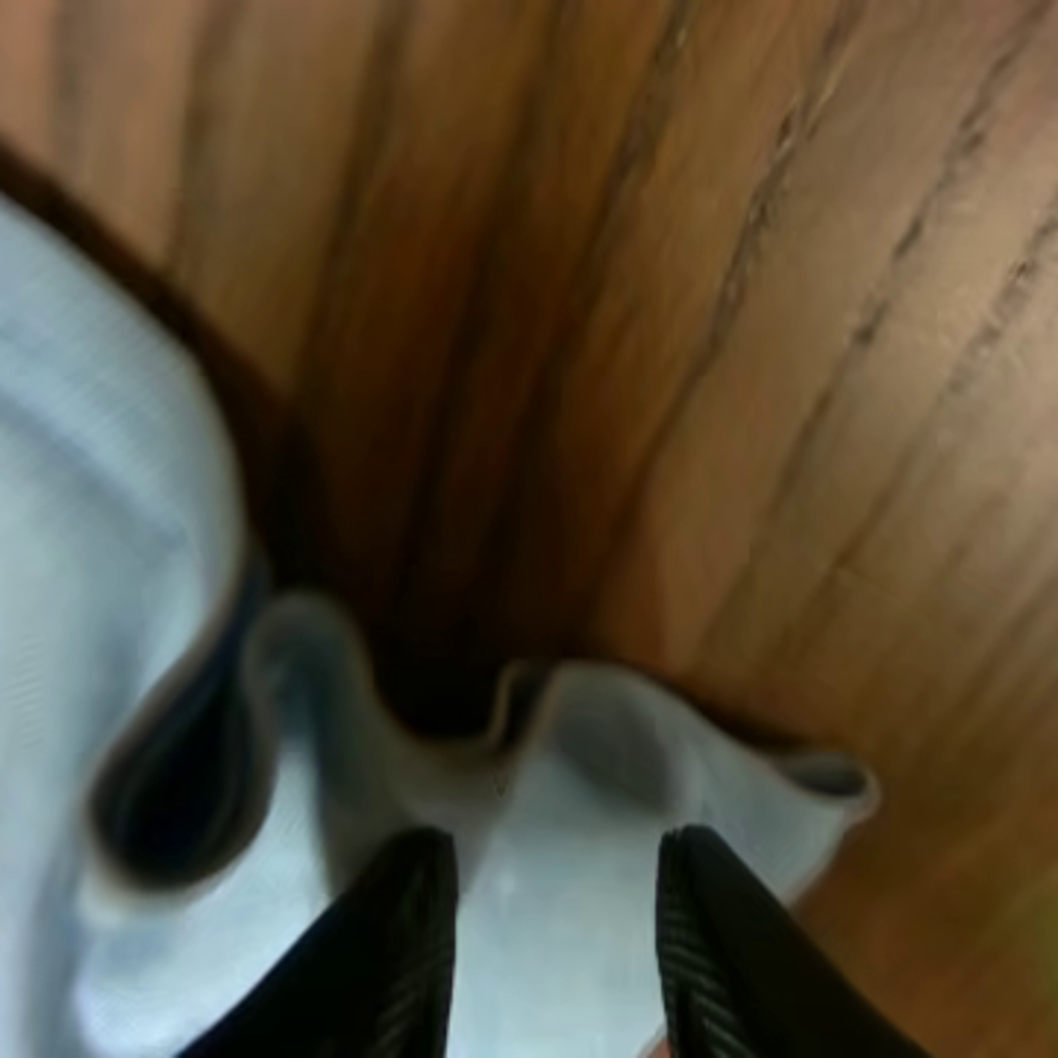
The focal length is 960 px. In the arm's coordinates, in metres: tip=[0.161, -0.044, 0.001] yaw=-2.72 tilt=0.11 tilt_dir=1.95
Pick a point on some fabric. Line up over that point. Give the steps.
Fabric: at (22, 777)
Where the gripper would land: (551, 824)
Gap right in the picture ≈ -0.059 m
Gap up in the picture ≈ 0.001 m
Picture right, in the arm's axes = (cos(yaw), sin(yaw)) = (cos(-2.72), sin(-2.72)) = (-0.912, -0.409)
Picture up, in the arm's axes = (-sin(yaw), cos(yaw)) = (0.409, -0.912)
Move = gap right * picture right + gap up * picture up = -0.059 * (-0.912, -0.409) + 0.001 * (0.409, -0.912) = (0.054, 0.023) m
Target = tip + move = (0.161, -0.044) + (0.054, 0.023) = (0.215, -0.021) m
Length of the move = sqrt(0.054^2 + 0.023^2) = 0.059 m
Lined up before the move (within 0.02 m)? 0.059 >= 0.02, so no
